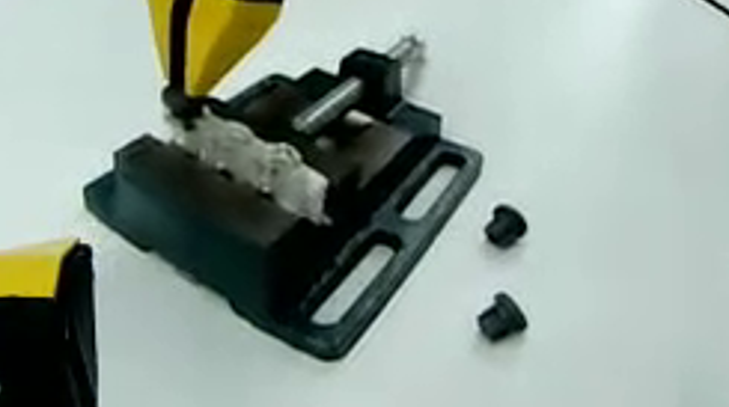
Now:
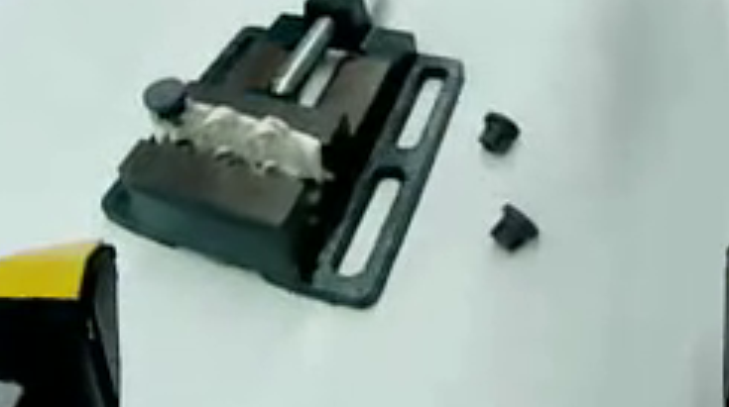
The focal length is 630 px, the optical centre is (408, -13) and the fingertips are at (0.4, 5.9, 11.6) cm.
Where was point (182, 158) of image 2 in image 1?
[183, 165]
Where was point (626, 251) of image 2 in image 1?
[613, 360]
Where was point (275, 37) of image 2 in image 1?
[301, 87]
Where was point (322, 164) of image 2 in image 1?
[324, 206]
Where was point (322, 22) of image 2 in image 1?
[353, 82]
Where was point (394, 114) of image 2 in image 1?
[404, 185]
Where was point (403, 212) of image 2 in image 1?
[391, 278]
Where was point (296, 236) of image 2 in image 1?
[277, 270]
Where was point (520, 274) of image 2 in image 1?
[502, 362]
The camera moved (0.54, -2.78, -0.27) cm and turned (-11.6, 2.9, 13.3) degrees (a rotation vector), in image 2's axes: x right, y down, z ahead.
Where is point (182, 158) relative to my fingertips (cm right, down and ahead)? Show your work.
In image 1: (183, 165)
Lens distortion: large, but it mostly cancels out here
Without the rotation = (183, 165) rotated by (11.6, -2.9, -13.3) degrees = (189, 85)
Disparity in y = 85 − 158 = -73 px
Pixels from centre = 85 − (-13) = 98 px
Depth = (focal length × move down − pixels from centre × move ahead) / disparity = (630 × (-2.78) − 98 × (-0.27)) / (-73) = (-1751.4 − (-26.46)) / (-73) = -1724.94 / (-73) = 23.6 cm
Right of the camera ≈ -9.1 cm
Down from the camera ≈ 7.0 cm
Offset = (right, down, depth) − fingertips = (-9.1, 7.0, 23.6) − (0.4, 5.9, 11.6) = (-9.5, 1.1, 12.0) cm
Between the fingers? no
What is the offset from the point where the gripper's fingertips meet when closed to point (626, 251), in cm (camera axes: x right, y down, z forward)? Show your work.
In image 1: (613, 360)
Lens distortion: too large to triangulate
Depth ≈ 23.5 cm
Right of the camera ≈ 9.1 cm
Down from the camera ≈ 11.0 cm
Offset = (right, down, depth) − fingertips = (9.1, 11.0, 23.5) − (0.4, 5.9, 11.6) = (8.7, 5.1, 11.9) cm
Between the fingers? no
